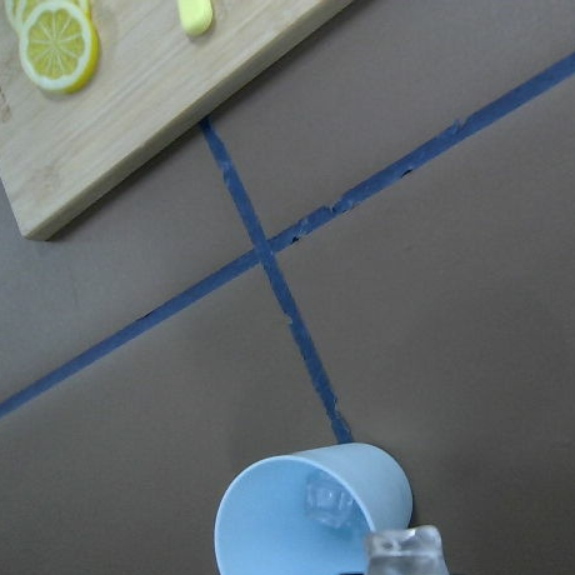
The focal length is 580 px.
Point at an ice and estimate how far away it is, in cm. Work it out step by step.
Pixel: (406, 569)
Opposite edges: (369, 562), (444, 562)
Size in pixels = 444 - 369 = 75 px
True size ≈ 1.9 cm
Depth = focal length · true size / size in pixels = 580 · 1.9 / 75 = 14.7 cm
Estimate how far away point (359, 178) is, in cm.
32.5
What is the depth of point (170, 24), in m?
0.358
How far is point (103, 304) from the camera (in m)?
0.390
